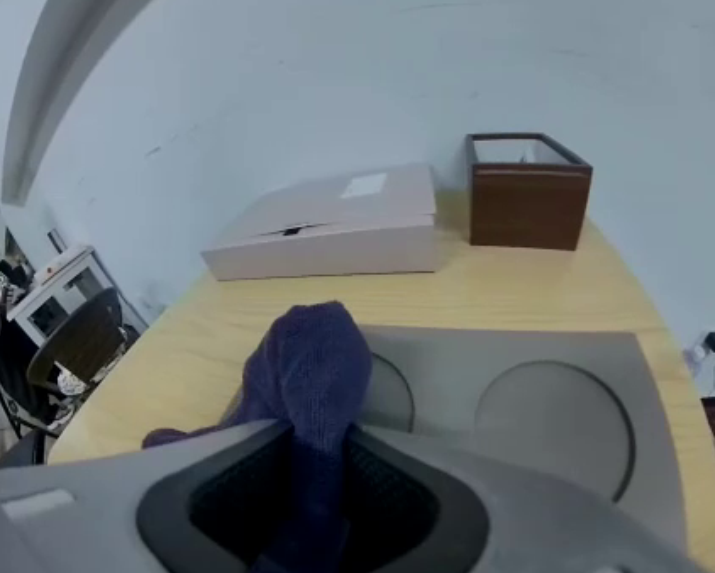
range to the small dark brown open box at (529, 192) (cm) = 23.7
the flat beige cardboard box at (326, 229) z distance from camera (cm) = 27.6
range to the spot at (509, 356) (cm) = 12.6
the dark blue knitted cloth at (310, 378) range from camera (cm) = 10.0
